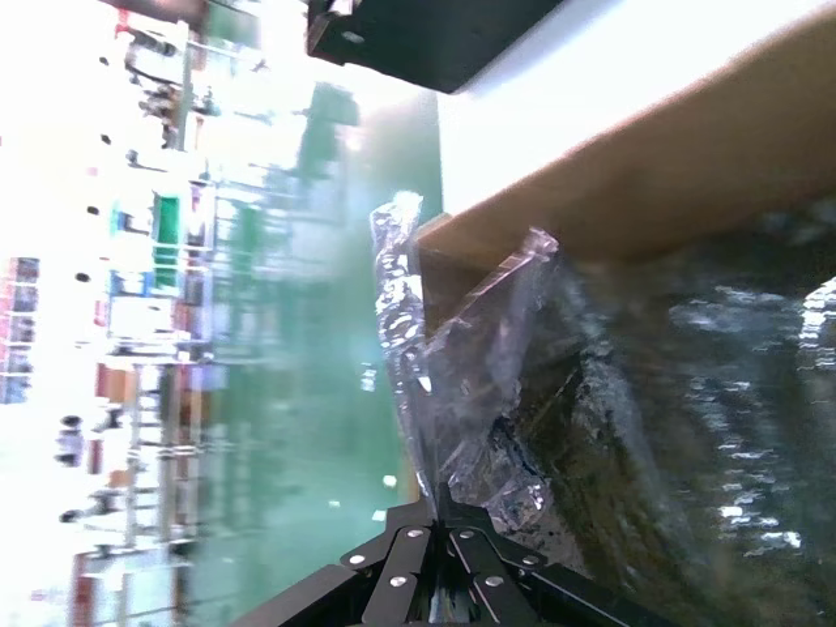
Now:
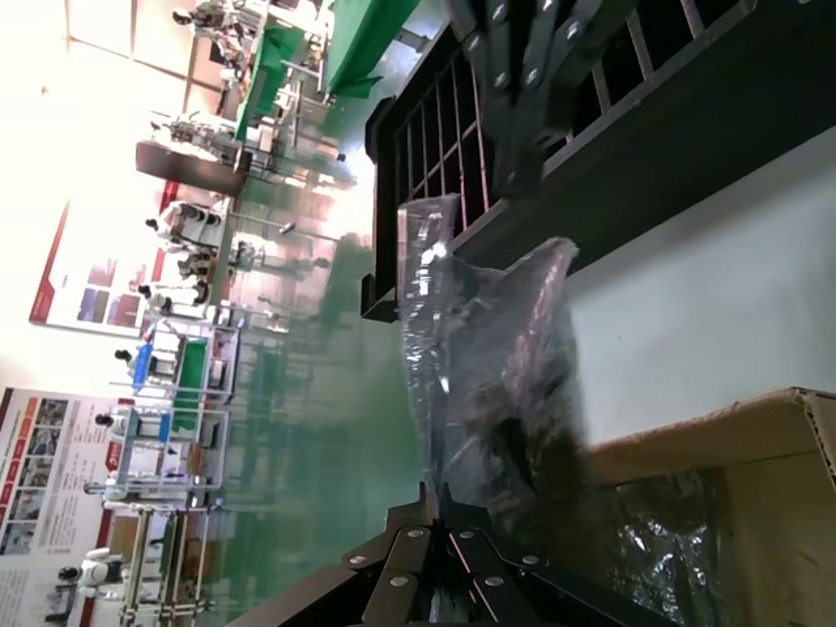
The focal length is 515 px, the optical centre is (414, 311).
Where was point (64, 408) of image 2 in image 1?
[38, 266]
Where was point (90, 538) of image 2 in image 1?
[86, 388]
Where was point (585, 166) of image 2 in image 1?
out of view
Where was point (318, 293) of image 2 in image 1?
[295, 143]
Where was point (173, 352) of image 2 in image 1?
[147, 207]
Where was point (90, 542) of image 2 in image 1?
[87, 392]
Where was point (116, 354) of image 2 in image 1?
[88, 210]
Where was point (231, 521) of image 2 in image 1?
[223, 374]
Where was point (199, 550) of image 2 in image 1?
[194, 399]
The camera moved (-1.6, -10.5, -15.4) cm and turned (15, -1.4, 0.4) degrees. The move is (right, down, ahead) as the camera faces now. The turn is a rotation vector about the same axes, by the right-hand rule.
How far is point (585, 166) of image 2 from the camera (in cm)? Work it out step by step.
Match in image 1: out of view, so can't triangulate
Depth by eye ≈ 39.6 cm
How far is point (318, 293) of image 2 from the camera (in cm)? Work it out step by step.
Match in image 1: (295, 143)
Lens distortion: small
Without the rotation = (295, 143) rotated by (-15, 1.4, -0.4) degrees = (313, 285)
Shift in y = 285 − 293 = -8 px, too small to triangulate
Depth by eye ≈ 433.7 cm
